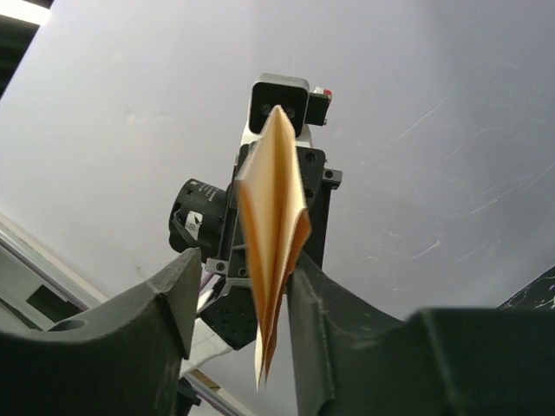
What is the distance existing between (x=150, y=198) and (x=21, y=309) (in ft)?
9.26

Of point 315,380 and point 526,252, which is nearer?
point 315,380

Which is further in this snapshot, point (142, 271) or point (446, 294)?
point (142, 271)

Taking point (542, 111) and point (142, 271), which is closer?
point (542, 111)

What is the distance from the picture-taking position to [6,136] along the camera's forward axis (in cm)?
72.6

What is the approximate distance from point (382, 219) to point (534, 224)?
0.843ft

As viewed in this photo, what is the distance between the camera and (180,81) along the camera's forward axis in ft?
2.17

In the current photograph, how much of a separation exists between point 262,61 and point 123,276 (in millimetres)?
523

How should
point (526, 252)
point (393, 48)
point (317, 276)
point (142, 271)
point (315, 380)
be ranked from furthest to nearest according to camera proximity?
point (142, 271) → point (526, 252) → point (393, 48) → point (317, 276) → point (315, 380)

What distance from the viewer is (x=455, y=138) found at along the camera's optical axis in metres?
0.64

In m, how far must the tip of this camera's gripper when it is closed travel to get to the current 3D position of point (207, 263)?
0.12

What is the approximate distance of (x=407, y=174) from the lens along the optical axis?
665mm

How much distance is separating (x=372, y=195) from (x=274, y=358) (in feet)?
1.34

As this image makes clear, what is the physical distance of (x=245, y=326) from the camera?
0.36 m

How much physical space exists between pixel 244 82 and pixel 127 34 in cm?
22.4

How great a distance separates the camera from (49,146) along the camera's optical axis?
2.371 feet

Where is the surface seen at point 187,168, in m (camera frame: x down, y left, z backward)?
(-0.074, 0.170, -0.706)

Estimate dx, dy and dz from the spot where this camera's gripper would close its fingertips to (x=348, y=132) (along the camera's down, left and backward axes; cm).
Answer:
(-14.9, -13.5, -50.6)

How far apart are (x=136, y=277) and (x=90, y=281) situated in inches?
4.37

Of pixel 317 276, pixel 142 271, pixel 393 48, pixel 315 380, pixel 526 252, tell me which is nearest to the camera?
pixel 315 380

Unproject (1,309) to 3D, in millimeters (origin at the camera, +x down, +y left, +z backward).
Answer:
(772, 2091, -2719)

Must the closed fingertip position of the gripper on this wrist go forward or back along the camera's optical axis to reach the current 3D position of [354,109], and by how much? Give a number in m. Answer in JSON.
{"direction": "forward", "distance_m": 0.494}

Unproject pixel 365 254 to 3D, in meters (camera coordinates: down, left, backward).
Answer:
(0.088, -0.165, -0.716)

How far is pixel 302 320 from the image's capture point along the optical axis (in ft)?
0.29

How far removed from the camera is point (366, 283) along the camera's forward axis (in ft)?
2.41

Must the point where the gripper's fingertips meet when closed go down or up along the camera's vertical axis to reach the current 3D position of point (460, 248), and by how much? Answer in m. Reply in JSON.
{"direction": "down", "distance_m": 0.054}

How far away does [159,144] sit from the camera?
69.8 centimetres
